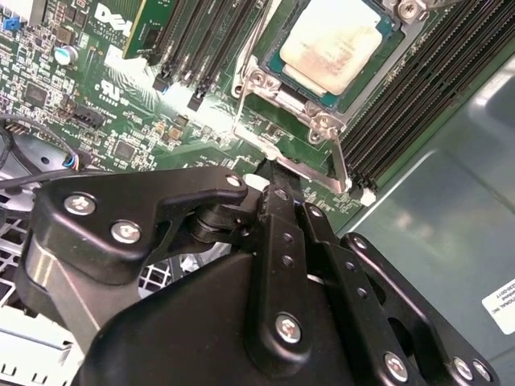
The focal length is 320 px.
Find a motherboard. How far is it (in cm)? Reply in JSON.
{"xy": [330, 88], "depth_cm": 17.8}
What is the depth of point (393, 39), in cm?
17.0
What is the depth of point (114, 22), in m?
0.168
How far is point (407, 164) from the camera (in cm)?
20.9
